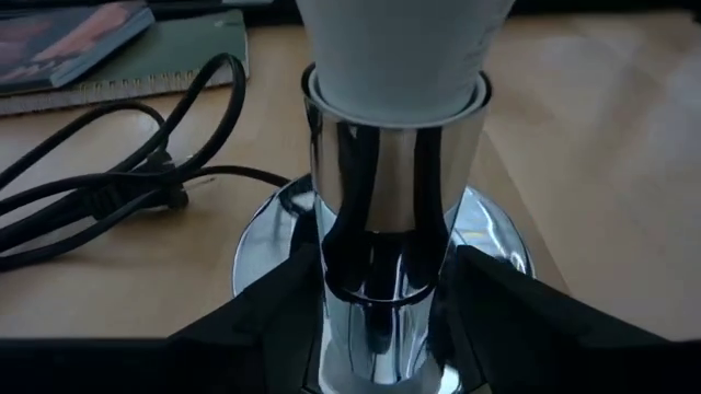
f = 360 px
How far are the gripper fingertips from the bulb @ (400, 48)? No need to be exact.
0.07 metres
